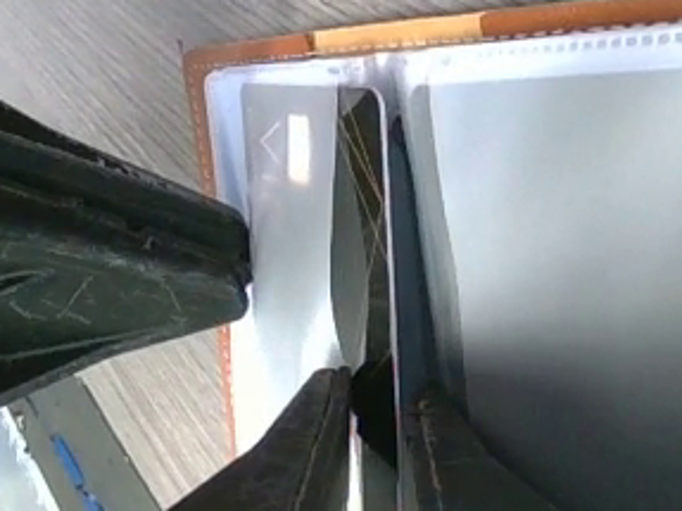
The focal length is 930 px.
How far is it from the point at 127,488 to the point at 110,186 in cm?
19.5

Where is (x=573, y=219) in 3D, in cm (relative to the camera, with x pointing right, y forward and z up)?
(2.8, 11.1, 0.4)

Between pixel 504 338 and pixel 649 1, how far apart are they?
4.9 centimetres

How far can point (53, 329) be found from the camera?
17.6 centimetres

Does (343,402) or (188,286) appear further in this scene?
(188,286)

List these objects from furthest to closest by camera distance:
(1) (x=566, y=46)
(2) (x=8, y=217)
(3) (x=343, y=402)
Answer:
(2) (x=8, y=217)
(3) (x=343, y=402)
(1) (x=566, y=46)

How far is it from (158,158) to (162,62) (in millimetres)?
27

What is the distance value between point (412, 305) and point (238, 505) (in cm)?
5.8

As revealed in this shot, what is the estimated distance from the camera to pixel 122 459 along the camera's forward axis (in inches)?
13.07

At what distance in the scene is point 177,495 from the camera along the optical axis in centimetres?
28.9

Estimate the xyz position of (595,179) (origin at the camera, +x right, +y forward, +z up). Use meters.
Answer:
(0.029, 0.106, 0.009)

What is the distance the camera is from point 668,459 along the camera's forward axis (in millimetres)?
106

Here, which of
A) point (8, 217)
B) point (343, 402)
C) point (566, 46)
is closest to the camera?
point (566, 46)

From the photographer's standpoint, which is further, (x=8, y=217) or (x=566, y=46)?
(x=8, y=217)

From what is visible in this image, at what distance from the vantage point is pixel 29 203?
0.519ft

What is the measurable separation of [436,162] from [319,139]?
0.03 m

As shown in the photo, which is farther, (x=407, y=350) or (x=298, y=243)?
(x=298, y=243)

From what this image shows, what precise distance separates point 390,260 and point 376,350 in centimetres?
1.6

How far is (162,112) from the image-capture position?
0.23m

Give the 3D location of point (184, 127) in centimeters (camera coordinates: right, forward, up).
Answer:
(-3.6, 21.9, 3.0)

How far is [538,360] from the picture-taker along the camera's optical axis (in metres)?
0.12

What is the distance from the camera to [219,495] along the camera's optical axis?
0.305 ft

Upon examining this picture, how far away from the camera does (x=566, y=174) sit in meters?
0.11
